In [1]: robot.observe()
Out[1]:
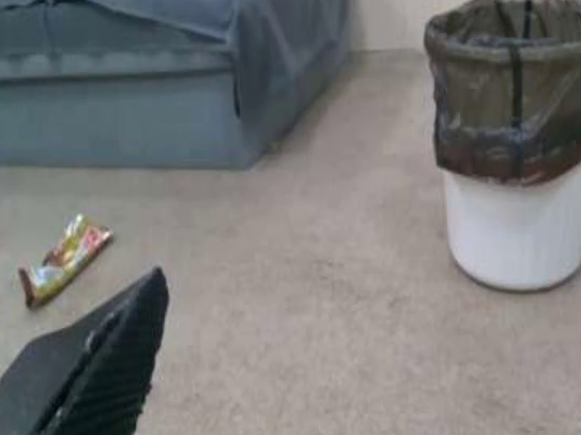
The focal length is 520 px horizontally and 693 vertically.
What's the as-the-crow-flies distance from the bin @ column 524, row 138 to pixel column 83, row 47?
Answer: 39.2 inches
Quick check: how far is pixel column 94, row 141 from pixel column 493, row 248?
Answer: 40.0 inches
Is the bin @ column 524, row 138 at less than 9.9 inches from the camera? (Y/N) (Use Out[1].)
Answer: N
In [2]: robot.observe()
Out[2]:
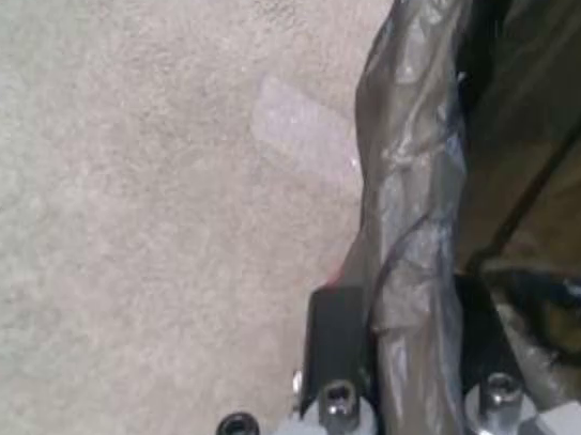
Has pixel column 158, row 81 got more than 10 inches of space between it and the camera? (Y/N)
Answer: Y
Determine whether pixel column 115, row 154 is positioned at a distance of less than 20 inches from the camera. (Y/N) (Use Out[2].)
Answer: Y
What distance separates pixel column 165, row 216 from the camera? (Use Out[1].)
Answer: 43.1 inches
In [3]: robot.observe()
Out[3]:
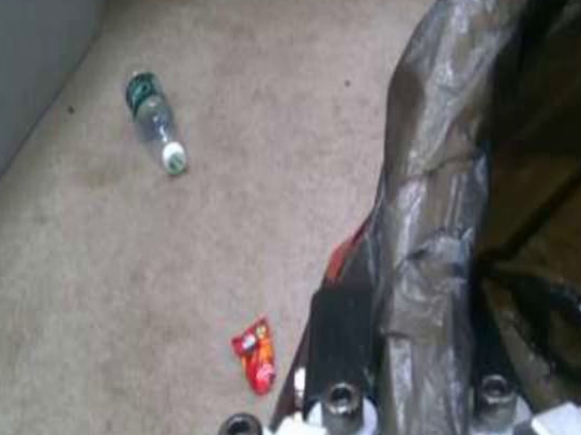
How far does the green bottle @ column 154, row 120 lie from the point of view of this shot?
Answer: 32.9 inches
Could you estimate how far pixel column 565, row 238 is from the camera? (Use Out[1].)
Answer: 26.8 inches
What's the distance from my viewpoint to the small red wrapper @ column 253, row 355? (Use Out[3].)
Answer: 23.1 inches
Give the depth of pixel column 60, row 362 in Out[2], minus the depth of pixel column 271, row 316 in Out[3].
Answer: -13.1 inches
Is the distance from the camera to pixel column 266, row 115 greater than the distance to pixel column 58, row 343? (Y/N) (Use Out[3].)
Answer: Y
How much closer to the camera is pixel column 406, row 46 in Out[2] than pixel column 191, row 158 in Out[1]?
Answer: 45.1 inches
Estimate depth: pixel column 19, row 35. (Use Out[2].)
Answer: 14.5 inches
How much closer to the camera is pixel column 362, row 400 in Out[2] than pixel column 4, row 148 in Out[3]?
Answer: 27.6 inches
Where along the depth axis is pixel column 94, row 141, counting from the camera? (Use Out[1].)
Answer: 53.7 inches
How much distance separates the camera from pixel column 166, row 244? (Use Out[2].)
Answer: 13.2 inches
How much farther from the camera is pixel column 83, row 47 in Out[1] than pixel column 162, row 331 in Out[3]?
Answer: 24.6 inches
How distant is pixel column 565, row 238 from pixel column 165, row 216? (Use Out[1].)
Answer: 29.5 inches
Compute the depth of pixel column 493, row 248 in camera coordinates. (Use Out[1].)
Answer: 28.3 inches
